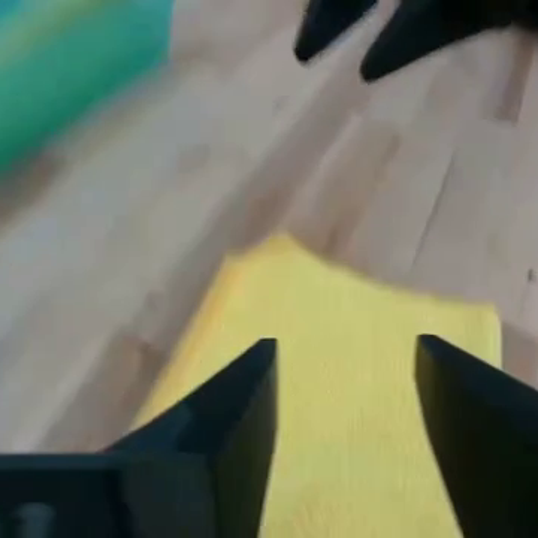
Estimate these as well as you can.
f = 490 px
Reaching the yellow cloth at 353,486 means the fingers travel 1.4 cm right, 11.3 cm down and 7.9 cm forward.
